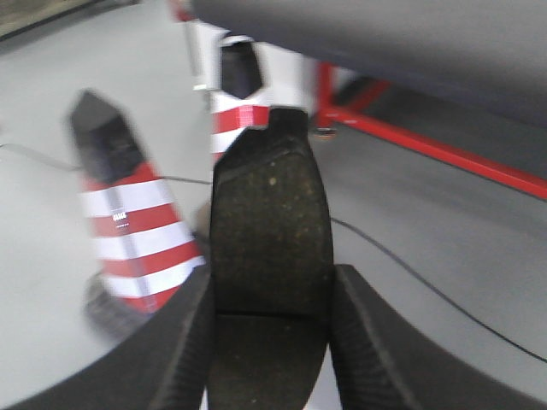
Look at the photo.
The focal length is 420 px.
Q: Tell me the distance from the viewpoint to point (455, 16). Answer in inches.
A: The distance between the lens and point (455, 16) is 26.2 inches.
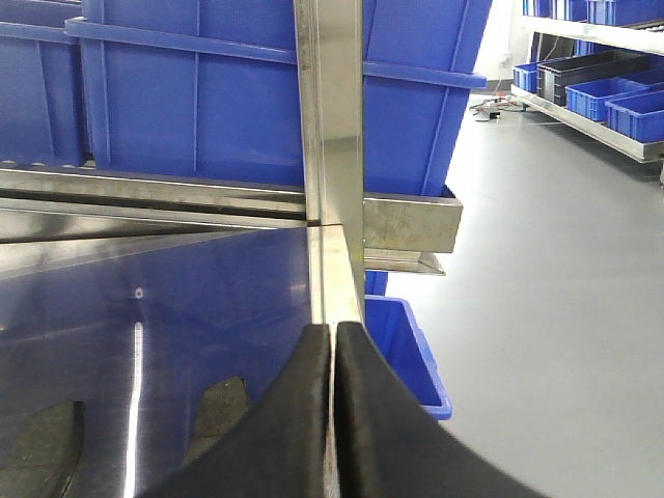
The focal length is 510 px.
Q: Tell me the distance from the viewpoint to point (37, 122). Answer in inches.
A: The distance between the lens and point (37, 122) is 24.9 inches.
